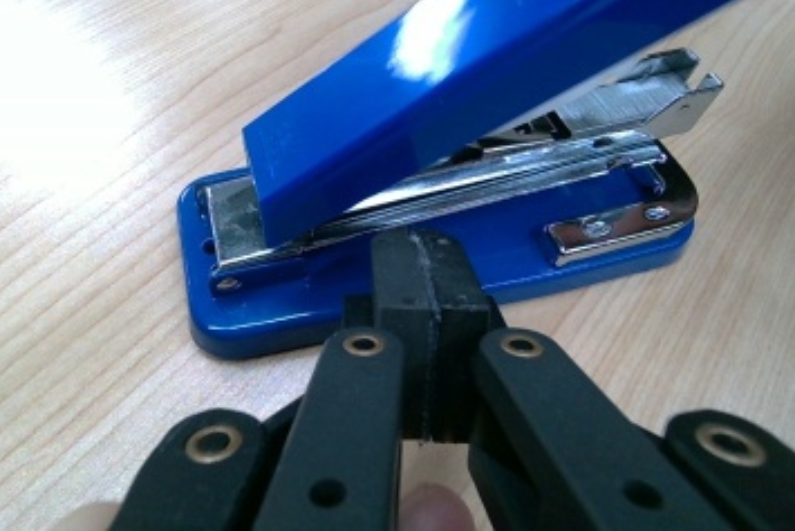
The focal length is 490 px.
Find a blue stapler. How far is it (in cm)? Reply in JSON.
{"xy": [475, 133], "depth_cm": 8.8}
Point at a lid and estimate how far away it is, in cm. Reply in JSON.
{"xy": [466, 66], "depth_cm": 7.9}
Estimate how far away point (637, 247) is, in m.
0.122
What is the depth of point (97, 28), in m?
0.179
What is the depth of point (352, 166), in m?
0.088
